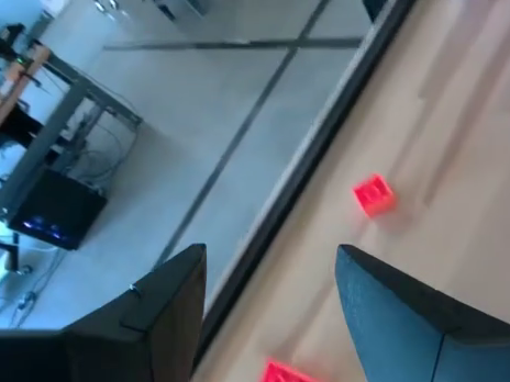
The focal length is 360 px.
The red block @ 375,195 has a width of 3.3 centimeters.
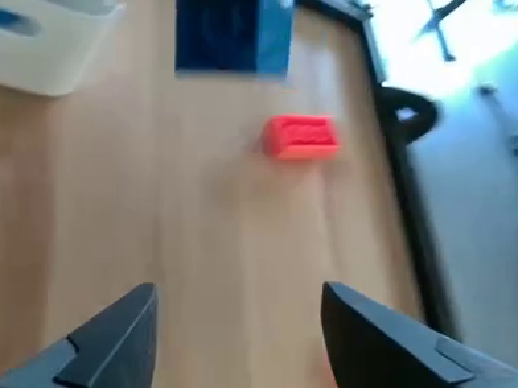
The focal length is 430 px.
The orange block @ 299,135 has a width of 3.7 centimeters.
